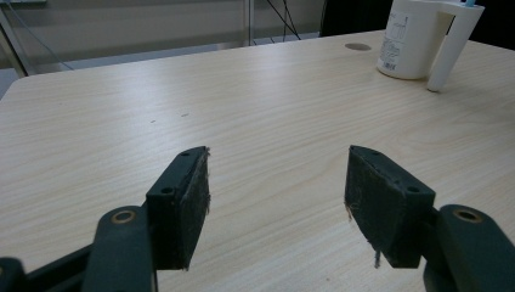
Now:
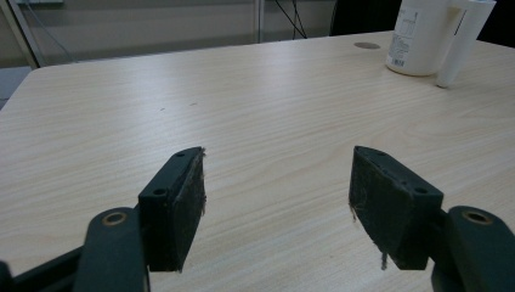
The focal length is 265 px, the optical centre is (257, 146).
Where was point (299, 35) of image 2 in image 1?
[289, 32]
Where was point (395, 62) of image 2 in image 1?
[386, 66]
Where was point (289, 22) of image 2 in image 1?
[280, 19]
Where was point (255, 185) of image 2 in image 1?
[250, 203]
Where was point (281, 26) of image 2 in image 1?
[271, 22]
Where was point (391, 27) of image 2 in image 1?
[382, 26]
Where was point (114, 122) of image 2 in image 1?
[104, 137]
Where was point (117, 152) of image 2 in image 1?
[108, 171]
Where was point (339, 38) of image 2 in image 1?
[330, 39]
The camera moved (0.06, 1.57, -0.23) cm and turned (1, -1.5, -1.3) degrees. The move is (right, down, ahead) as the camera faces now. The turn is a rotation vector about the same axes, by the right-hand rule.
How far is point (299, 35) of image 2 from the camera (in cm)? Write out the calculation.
Match in image 1: (289, 32)
Lens distortion: small
Corrected for the turn = (289, 32) rotated by (-1, 1.5, 1.3) degrees = (298, 38)
Disparity in y = 38 − 35 = 3 px, too small to triangulate
Depth by eye ≈ 164.0 cm
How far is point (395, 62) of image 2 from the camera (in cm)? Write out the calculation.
Match in image 1: (386, 66)
Lens distortion: small
Corrected for the turn = (386, 66) rotated by (-1, 1.5, 1.3) degrees = (396, 73)
Disparity in y = 73 − 62 = 11 px
Pixels from centre = 73 − 146 = -73 px
Depth = (focal length × move down − pixels from centre × move ahead) / disparity = (265 × 1.57 − (-73) × (-0.23)) / 11 = (416.05 − 16.79) / 11 = 399.26 / 11 = 36.3 cm
